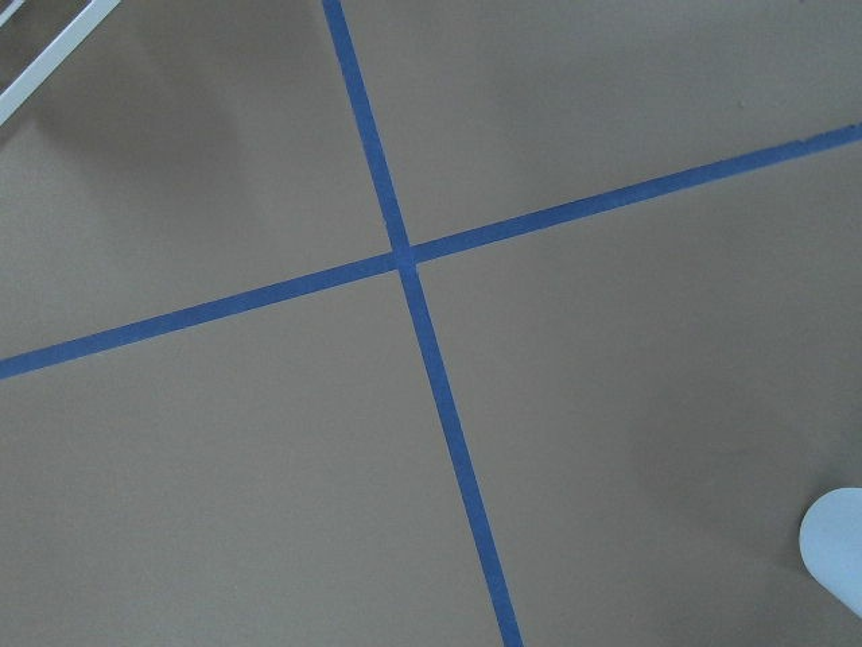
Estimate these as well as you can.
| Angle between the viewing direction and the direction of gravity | 2° |
